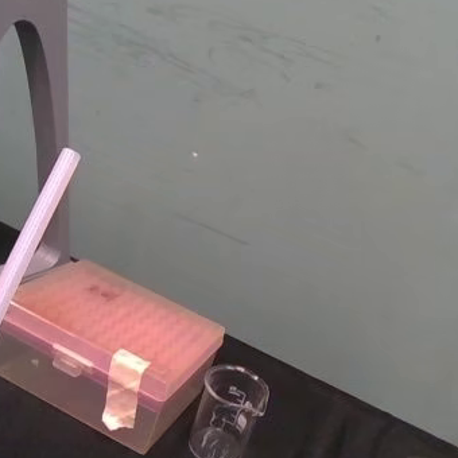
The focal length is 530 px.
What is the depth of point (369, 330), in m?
0.710
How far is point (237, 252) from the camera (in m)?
0.736
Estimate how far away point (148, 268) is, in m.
0.791
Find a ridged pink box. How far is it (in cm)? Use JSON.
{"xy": [108, 350], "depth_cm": 29.4}
